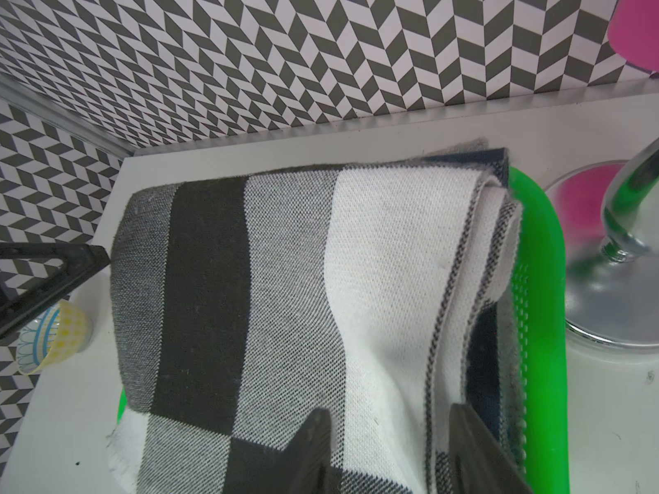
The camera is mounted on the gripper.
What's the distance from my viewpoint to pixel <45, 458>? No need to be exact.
The photo places pixel <45, 458> at a depth of 49 cm.

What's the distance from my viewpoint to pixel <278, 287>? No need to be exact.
The photo places pixel <278, 287> at a depth of 18 cm.

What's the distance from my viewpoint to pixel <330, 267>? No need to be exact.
The photo places pixel <330, 267> at a depth of 15 cm.

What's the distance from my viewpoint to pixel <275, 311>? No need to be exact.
The photo places pixel <275, 311> at a depth of 18 cm.

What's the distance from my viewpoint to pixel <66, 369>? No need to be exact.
The photo places pixel <66, 369> at a depth of 53 cm.

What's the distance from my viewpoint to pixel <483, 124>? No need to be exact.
The photo places pixel <483, 124> at a depth of 29 cm.

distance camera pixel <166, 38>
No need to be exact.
Looking through the camera, pixel <166, 38> is about 37 cm away.

